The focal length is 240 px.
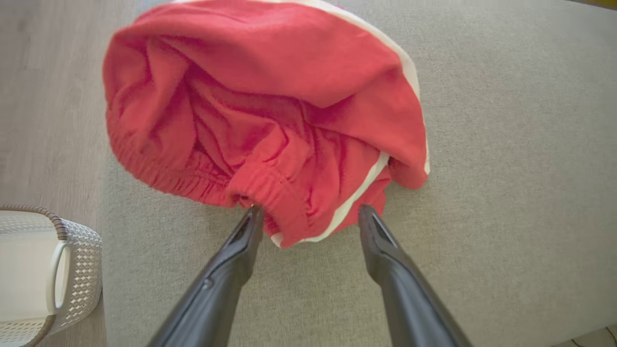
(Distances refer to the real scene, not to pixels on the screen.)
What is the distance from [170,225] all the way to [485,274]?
0.309 m

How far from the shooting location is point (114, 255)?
20.7 cm

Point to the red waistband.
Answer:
(270,192)

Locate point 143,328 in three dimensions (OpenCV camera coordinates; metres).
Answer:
(-0.132, 0.126, 0.189)

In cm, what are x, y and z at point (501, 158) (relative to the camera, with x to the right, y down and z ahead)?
(20.4, -1.5, 24.8)

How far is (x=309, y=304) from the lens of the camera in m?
0.205

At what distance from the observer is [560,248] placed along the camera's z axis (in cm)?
24.4

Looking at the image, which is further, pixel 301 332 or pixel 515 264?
pixel 515 264

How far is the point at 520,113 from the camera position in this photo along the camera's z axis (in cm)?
23.9

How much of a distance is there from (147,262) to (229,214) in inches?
3.10

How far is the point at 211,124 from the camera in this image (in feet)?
0.474

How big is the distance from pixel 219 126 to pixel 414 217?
0.205 m

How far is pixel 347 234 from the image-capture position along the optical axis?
0.228 meters

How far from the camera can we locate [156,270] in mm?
202

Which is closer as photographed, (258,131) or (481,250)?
(258,131)

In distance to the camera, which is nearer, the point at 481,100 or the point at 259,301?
the point at 259,301

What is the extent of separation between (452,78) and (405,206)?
0.147 meters

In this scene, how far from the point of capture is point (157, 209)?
218mm
